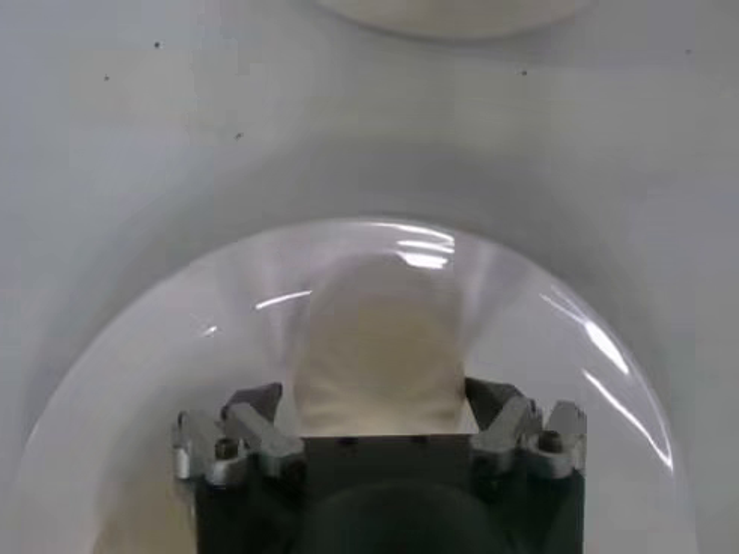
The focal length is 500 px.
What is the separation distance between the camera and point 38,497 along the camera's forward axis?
0.694ft

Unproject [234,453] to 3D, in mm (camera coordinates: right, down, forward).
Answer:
(-41, 53, 147)

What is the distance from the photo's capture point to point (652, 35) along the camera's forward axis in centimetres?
27.8

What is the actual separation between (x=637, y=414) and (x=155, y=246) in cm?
25.4

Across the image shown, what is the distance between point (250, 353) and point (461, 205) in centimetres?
13.1

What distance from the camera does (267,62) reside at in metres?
0.254

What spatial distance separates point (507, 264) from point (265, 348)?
4.84 inches

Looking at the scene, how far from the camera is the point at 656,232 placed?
27.2 centimetres

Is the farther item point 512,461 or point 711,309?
point 711,309

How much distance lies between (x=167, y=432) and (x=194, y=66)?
0.181 m

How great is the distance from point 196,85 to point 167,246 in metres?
0.083

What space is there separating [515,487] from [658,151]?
218 millimetres

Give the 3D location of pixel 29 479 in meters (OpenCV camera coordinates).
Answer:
(-0.148, 0.088, 0.209)

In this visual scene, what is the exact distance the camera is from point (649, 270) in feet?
0.887

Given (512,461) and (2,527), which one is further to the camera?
(2,527)

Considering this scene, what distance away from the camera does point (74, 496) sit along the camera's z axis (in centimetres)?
21.8

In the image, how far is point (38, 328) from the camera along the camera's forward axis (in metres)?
0.236

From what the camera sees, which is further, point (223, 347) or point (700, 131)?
point (700, 131)

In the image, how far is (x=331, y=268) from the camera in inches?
9.22

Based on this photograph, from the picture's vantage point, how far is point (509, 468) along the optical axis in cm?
15.1

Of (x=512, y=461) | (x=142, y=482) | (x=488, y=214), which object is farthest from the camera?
(x=488, y=214)

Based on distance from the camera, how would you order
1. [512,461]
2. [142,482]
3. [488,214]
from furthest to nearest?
1. [488,214]
2. [142,482]
3. [512,461]

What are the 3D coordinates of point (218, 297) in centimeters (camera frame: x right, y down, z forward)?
(-7.0, 0.9, 22.8)
